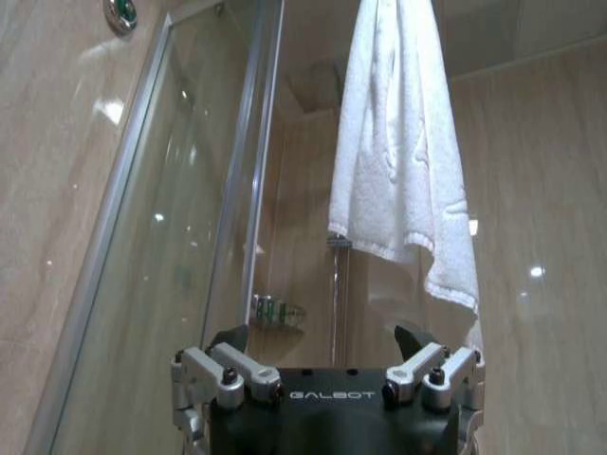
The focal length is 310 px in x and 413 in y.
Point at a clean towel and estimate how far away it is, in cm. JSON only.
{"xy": [396, 193], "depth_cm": 61.5}
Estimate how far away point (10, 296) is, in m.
0.631
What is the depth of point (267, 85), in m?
0.783
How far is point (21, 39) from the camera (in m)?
0.681
